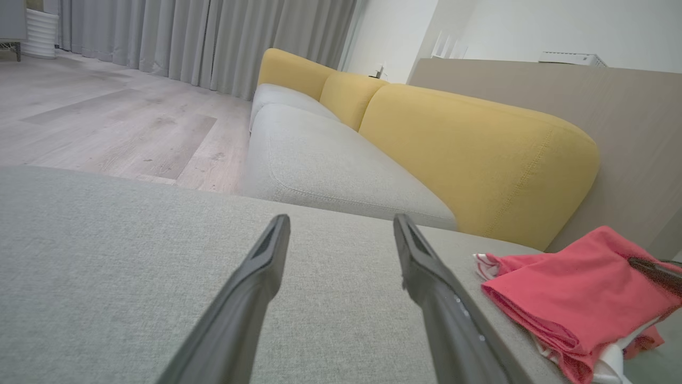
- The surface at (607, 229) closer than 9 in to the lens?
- no
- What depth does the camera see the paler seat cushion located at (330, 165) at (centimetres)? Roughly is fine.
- I'd estimate 67 cm.
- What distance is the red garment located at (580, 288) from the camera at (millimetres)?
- Close to 288 mm.
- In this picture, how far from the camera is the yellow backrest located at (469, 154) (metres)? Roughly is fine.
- 0.81 m from the camera.
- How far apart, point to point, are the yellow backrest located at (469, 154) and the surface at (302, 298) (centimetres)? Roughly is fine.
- They're about 76 cm apart.
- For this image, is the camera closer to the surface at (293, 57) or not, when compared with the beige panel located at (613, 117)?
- no
